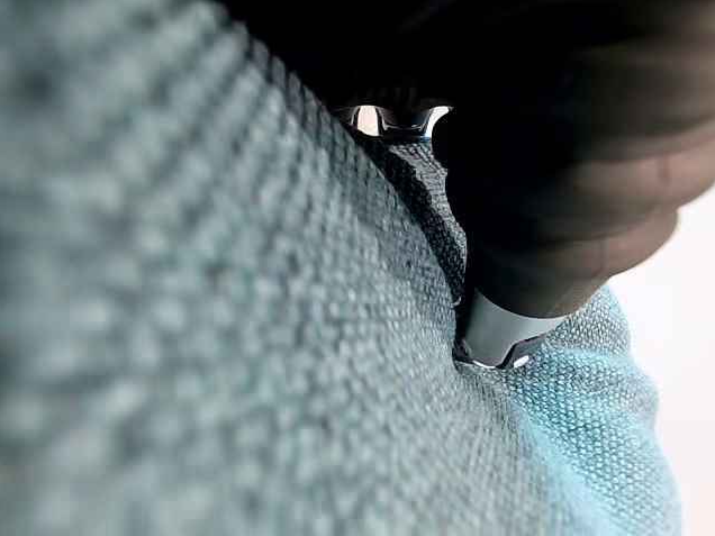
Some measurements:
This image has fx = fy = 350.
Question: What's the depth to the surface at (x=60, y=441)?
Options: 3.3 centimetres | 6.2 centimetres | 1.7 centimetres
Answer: 3.3 centimetres

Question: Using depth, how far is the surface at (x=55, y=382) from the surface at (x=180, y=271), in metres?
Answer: 0.015 metres.

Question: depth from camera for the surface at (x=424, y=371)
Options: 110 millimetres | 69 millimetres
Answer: 69 millimetres

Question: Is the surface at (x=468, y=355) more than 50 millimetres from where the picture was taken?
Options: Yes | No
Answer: Yes

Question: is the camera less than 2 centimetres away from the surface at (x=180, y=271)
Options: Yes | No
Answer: No

